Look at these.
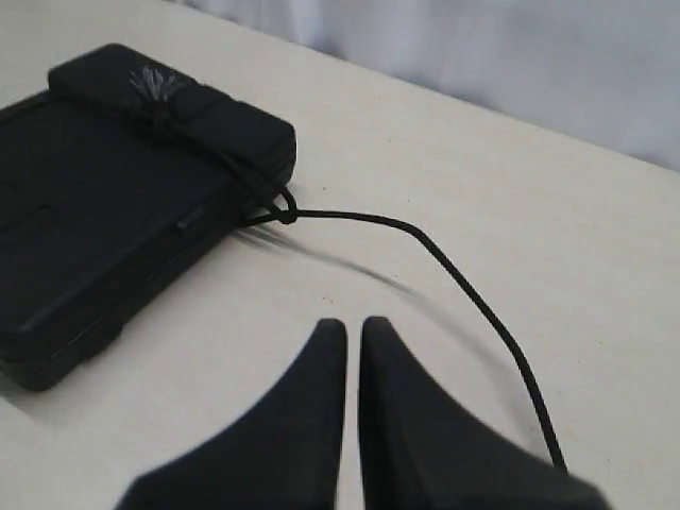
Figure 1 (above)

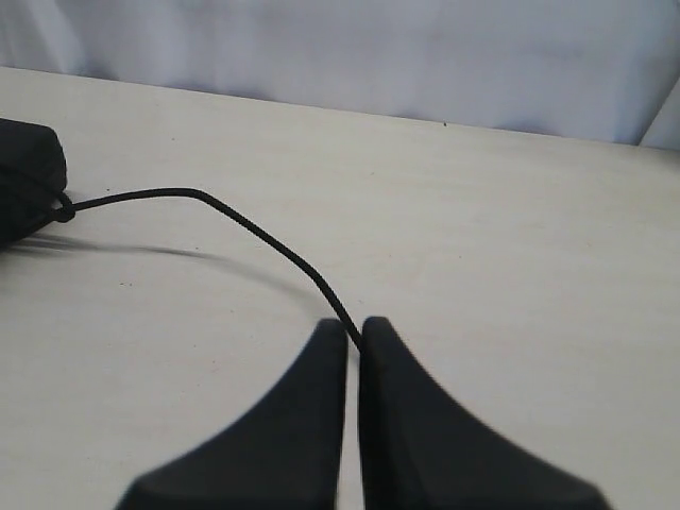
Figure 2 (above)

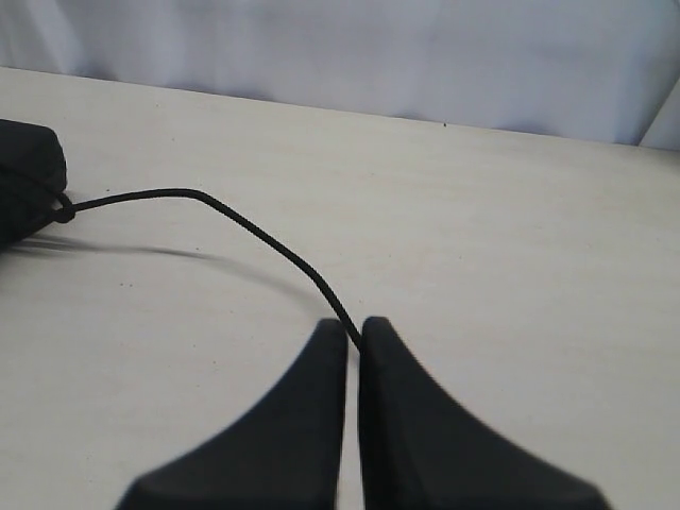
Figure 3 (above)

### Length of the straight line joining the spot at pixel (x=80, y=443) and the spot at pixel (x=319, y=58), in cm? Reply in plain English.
Roughly 52.8 centimetres.

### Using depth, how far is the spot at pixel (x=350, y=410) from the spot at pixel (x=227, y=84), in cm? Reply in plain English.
51.1 centimetres or so.

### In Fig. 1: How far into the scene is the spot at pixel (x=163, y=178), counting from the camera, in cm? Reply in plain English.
It's about 37.1 centimetres away.

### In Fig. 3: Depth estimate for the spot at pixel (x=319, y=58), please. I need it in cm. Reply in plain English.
67.5 centimetres or so.

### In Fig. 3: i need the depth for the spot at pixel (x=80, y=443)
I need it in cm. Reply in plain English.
The depth is 28.6 centimetres.

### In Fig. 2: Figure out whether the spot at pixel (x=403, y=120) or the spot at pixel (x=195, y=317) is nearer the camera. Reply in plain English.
The nearer one is the spot at pixel (x=195, y=317).

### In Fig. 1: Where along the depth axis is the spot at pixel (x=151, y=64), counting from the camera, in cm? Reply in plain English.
Somewhere near 46.3 centimetres.

